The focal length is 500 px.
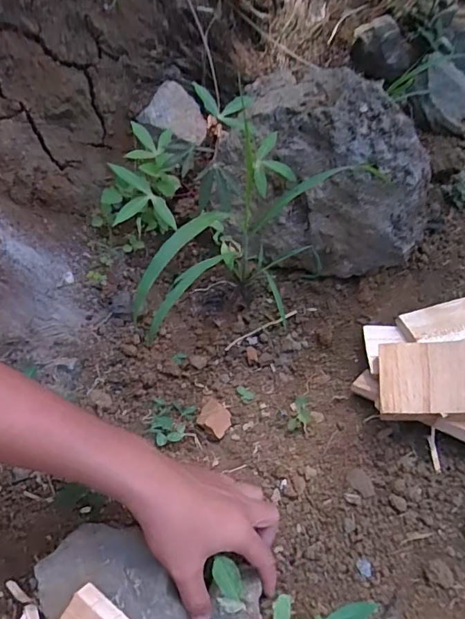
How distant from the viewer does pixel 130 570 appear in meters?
0.414

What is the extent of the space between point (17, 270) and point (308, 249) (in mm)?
353

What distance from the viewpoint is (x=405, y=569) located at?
453mm

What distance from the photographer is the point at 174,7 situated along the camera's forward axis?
0.762m

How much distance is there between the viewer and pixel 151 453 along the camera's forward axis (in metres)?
0.393

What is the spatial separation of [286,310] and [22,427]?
0.379m

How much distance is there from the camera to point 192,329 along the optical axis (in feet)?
2.128

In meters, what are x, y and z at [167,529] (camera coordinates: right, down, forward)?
(-0.049, 0.168, 0.383)

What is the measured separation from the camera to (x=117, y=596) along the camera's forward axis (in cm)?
39.9

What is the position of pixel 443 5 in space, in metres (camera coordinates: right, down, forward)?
(0.342, -0.493, 0.828)

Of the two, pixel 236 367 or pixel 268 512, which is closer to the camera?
pixel 268 512

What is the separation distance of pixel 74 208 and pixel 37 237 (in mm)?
69

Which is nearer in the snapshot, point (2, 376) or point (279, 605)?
point (2, 376)

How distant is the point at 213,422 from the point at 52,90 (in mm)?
488

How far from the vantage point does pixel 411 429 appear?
0.545m

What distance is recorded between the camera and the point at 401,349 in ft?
1.753

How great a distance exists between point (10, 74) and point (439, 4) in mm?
674

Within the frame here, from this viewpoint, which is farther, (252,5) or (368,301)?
(252,5)

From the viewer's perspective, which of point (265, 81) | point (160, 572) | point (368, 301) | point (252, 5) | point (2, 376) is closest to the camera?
point (2, 376)

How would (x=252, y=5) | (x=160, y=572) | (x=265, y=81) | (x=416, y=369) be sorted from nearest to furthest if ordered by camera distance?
(x=160, y=572), (x=416, y=369), (x=265, y=81), (x=252, y=5)

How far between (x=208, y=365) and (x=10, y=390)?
29.5cm

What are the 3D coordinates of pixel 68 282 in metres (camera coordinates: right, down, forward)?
(-0.207, -0.033, 0.635)

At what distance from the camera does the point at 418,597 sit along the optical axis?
432mm
